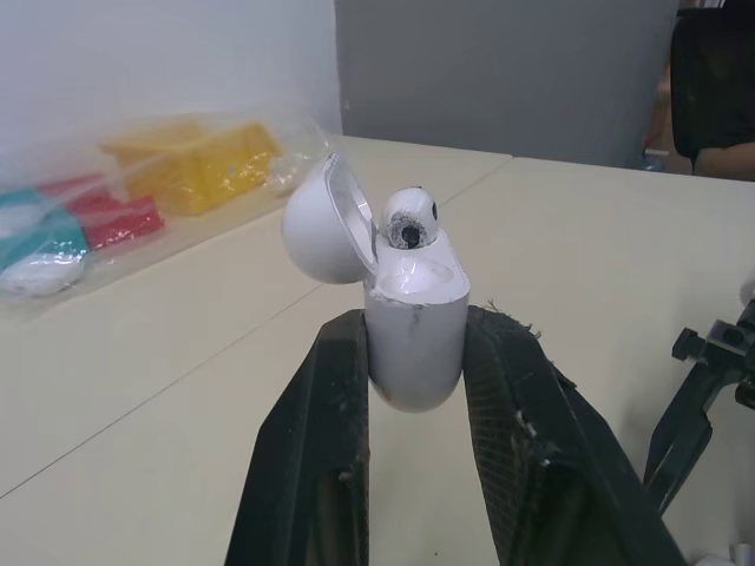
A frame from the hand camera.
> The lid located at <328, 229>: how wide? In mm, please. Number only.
18
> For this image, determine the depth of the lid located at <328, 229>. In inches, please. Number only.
3.1
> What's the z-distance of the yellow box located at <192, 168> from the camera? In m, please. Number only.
0.468
